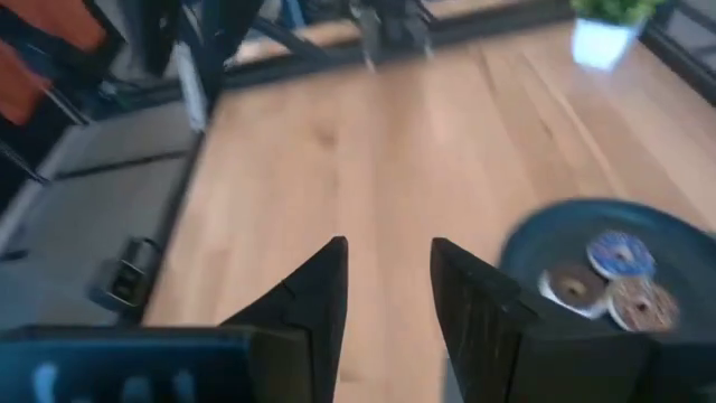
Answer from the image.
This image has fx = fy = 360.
1. From fingertips to the chocolate donut located at [642, 303], what's the distance? (in mm) A rough figure will do.
303
2. How far in the gripper's pointing direction does the dark plate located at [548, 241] lie beyond the fingertips? (in mm) A rough figure will do.
229
3. How far does the dark plate sit to either side of the jaws? (in mm) A rough figure will do. Count right as positive.
182
